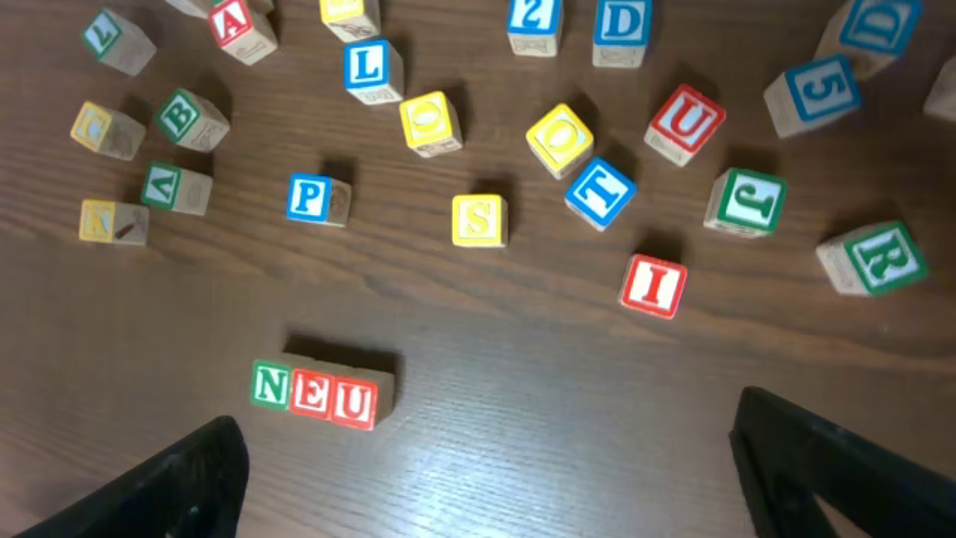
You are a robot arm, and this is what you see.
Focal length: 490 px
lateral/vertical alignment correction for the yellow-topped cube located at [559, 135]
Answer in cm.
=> Shift 4.9 centimeters to the right and 2.4 centimeters up.
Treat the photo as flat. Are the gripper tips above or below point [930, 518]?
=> The gripper tips appear above point [930, 518] in the photo.
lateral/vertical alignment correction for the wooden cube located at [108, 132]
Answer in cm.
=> Shift 27.3 centimeters to the left and 1.4 centimeters up.
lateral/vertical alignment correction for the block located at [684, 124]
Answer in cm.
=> Shift 11.6 centimeters to the right and 3.2 centimeters up.
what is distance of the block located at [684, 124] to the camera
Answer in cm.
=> Maybe 26.7 centimeters.
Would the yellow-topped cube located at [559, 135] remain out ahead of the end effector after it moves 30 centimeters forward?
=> No.
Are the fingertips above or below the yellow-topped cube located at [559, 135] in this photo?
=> The fingertips appear below the yellow-topped cube located at [559, 135] in the photo.
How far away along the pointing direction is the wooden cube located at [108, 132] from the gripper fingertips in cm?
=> Estimated 29.2 centimeters.
